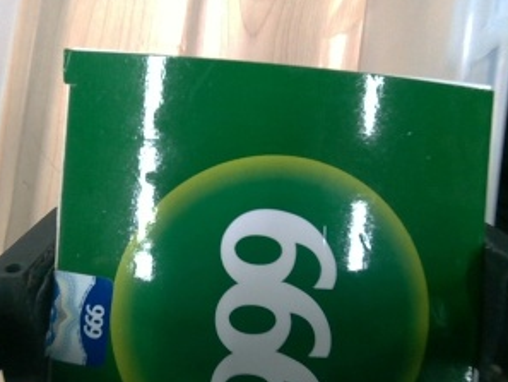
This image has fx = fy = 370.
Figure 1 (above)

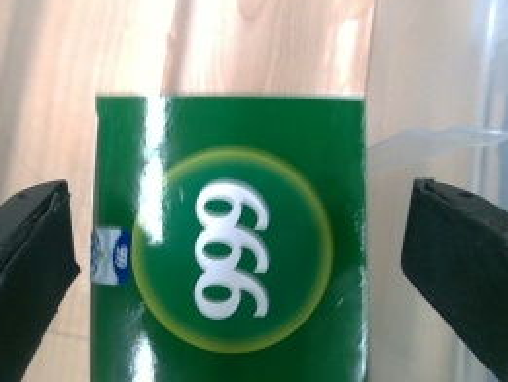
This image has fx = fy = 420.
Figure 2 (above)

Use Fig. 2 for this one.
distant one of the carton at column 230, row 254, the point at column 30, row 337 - The carton at column 230, row 254.
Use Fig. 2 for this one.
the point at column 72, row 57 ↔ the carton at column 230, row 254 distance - 14.1 cm.
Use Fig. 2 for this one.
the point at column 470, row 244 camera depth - 8.2 cm.
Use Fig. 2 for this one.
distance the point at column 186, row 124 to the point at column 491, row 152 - 15.9 cm.
